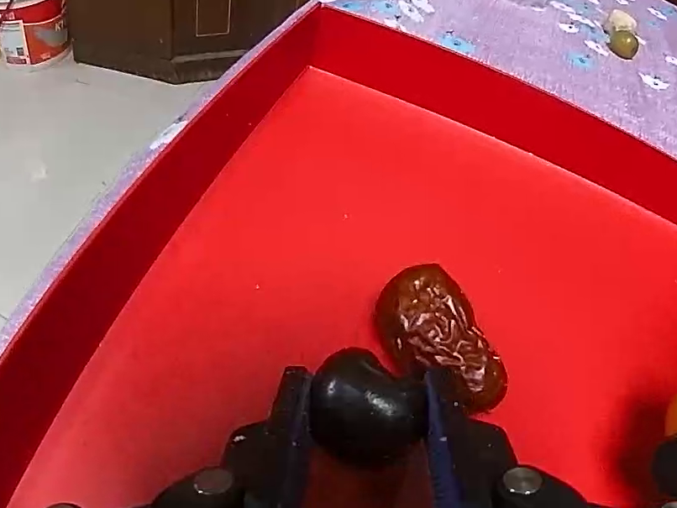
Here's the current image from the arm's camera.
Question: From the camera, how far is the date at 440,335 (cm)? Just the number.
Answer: 13.0

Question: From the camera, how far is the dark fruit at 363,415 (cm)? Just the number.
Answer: 10.9

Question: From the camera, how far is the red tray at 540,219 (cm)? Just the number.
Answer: 20.3

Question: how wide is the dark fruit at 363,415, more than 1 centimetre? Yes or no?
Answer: Yes.

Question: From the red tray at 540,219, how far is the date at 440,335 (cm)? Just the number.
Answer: 9.6

